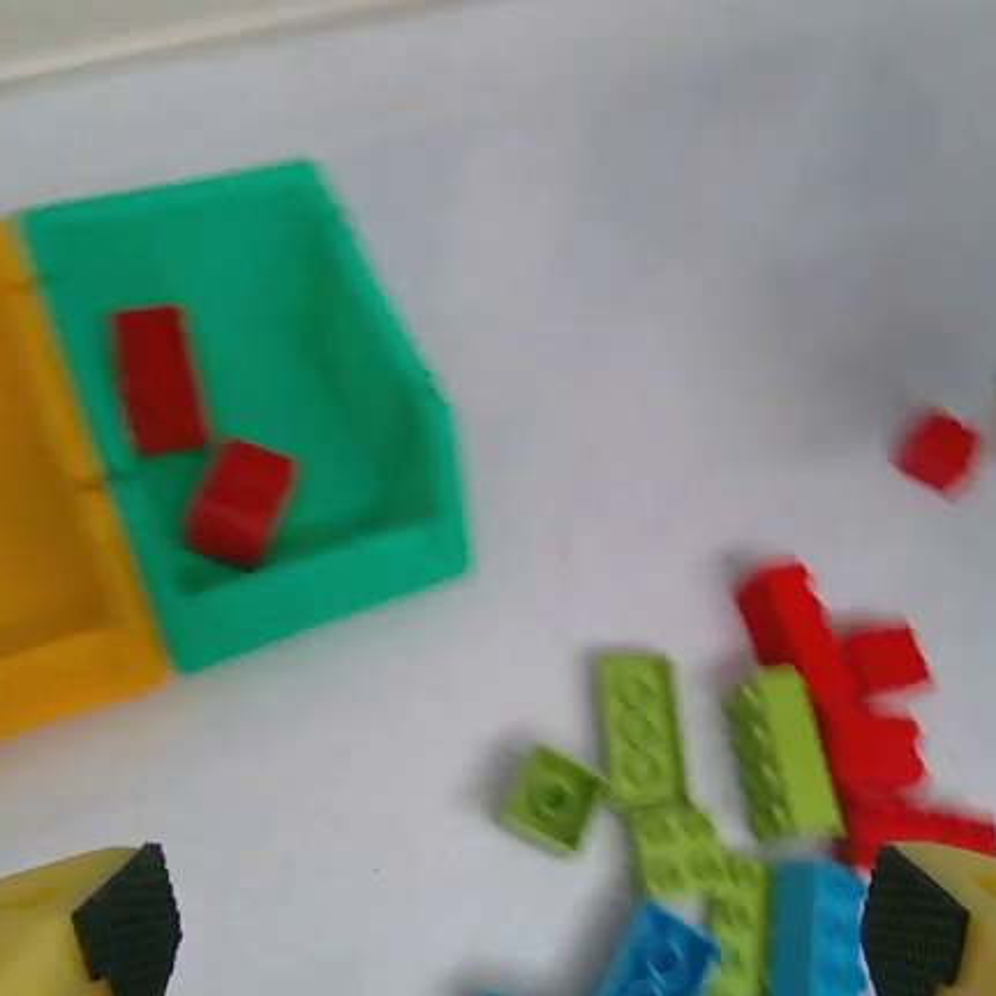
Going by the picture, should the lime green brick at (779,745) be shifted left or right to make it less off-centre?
left

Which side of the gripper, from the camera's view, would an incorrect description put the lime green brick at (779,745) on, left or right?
left

